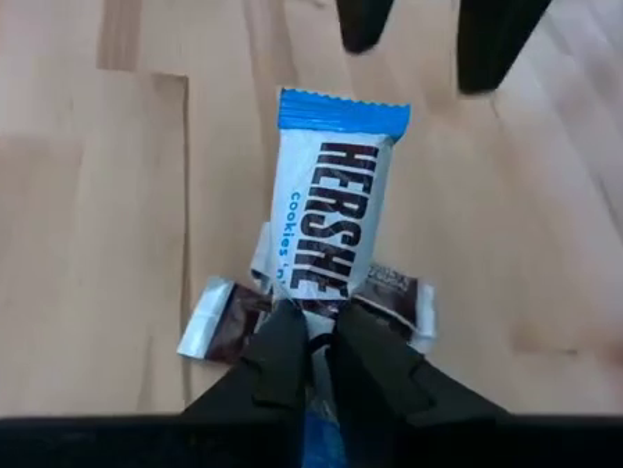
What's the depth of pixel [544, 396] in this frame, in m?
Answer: 0.186 m
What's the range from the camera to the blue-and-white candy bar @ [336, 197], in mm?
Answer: 106 mm
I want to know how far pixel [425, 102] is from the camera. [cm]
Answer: 25.7 cm
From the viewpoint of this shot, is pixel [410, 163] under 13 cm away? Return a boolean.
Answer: false
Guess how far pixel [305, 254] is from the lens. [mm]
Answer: 103 mm
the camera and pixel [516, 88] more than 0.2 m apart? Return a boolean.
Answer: true
